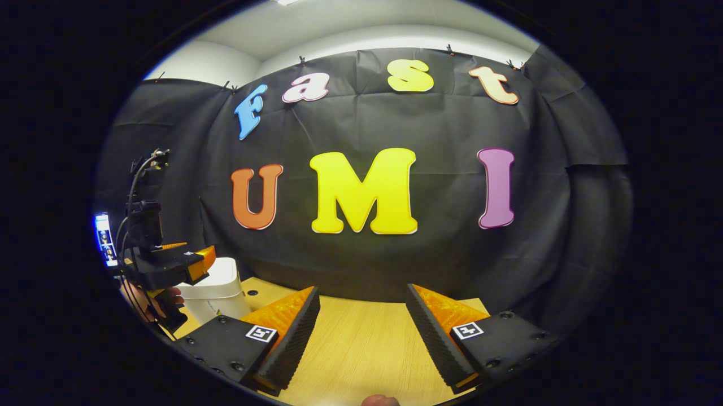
**How far is the black cloth wall at (395, 265) from me, looking through this camera?**
Around 0.572 m

**Next: depth of point (430, 126) minus depth of the wooden table at (361, 338).**
Around 0.102 m

**Which is more close to camera, point (356, 259) or point (257, 122)?**
Point (356, 259)

**Which of these two is further from the camera: point (410, 151), point (222, 201)?**
Point (222, 201)

**What is the distance between the wooden table at (361, 338) and the black cloth wall at (395, 265), measured point to point?**
Around 0.311 m

